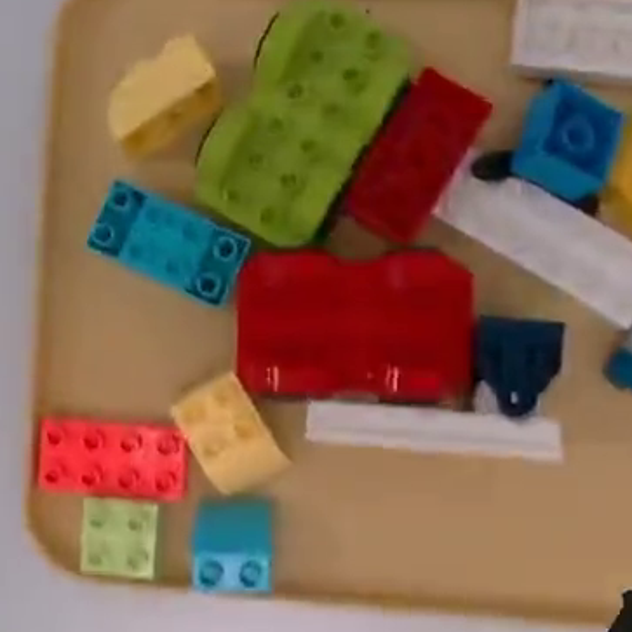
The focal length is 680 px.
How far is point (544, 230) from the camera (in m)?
0.28
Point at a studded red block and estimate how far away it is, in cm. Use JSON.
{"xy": [112, 458], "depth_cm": 29.4}
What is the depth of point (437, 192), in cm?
27.2
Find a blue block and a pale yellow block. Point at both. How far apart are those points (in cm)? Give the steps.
Blue block: at (568, 138), depth ~ 26.3 cm
Pale yellow block: at (162, 94), depth ~ 26.9 cm
Difference across the image ~ 16.0 cm
Depth difference = 26.9 - 26.3 = 0.6 cm
Total distance = sqrt(difference across the image**2 + depth difference**2) = sqrt(16.0**2 + 0.6**2) = 16.0 cm
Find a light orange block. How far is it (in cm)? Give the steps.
Location: (228, 432)
Edge pixels: (196, 387), (257, 485)
Apparent span = sqrt((257 - 196)**2 + (485 - 387)**2) = 115 px
Physical span ~ 5.0 cm
Depth = focal length * physical span / apparent span = 680 * 5.0 / 115 = 29.6 cm
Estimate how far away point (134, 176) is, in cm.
29.9
